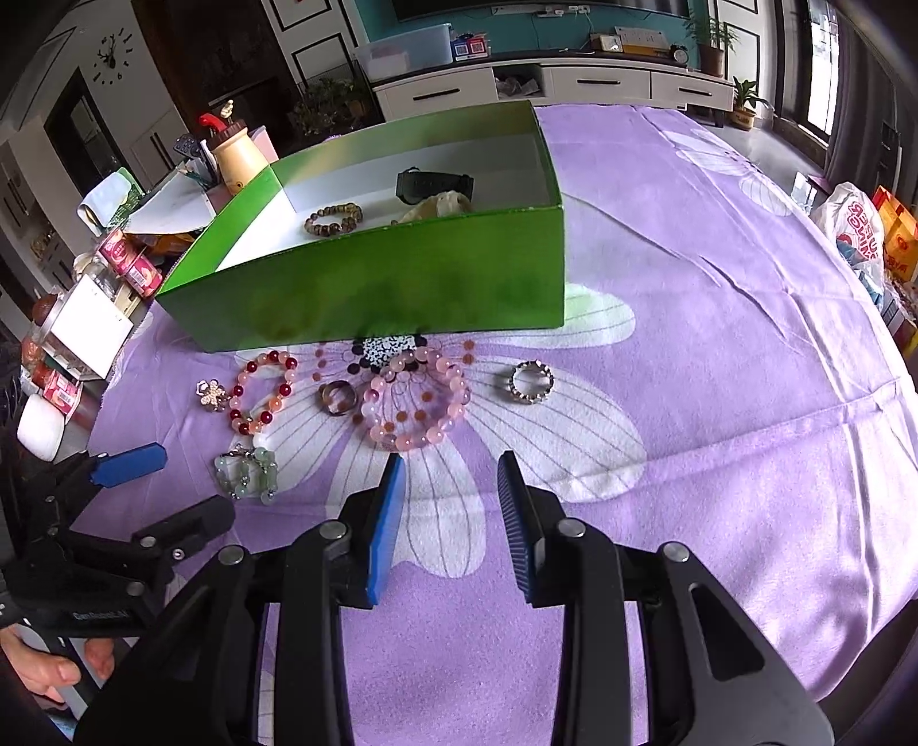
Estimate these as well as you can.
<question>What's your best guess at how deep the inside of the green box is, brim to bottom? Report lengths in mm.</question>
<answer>70</answer>
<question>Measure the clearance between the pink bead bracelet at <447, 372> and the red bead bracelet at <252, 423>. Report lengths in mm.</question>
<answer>54</answer>
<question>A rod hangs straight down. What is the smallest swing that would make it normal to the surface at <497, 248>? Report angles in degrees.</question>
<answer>89</answer>
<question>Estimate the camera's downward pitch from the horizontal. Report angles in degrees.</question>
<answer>54</answer>
